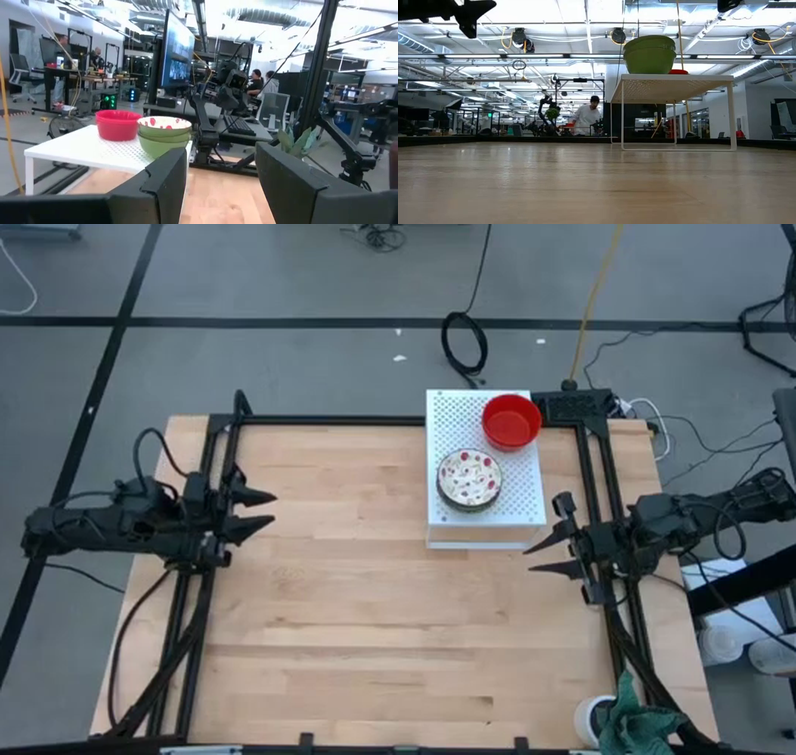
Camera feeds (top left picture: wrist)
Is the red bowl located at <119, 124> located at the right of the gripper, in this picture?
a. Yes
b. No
b
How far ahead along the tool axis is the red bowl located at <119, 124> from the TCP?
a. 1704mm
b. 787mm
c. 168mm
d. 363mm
d
